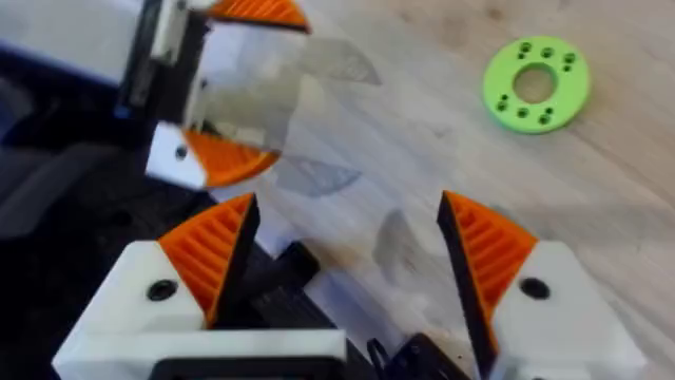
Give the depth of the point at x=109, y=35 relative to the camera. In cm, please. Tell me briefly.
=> 27.4 centimetres.
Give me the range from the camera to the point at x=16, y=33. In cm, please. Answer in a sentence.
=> It's about 24.4 centimetres away.
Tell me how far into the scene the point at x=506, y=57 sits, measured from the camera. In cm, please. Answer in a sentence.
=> I'd estimate 36.2 centimetres.
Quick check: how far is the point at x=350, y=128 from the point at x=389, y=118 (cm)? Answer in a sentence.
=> It comes to 4.6 centimetres.
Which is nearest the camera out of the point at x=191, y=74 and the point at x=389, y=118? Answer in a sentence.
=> That's the point at x=191, y=74.
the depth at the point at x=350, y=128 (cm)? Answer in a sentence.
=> The depth is 43.6 centimetres.
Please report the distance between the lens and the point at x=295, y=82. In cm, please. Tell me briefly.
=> 46.0 centimetres from the camera.
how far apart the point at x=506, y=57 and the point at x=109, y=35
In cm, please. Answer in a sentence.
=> I get 33.2 centimetres.
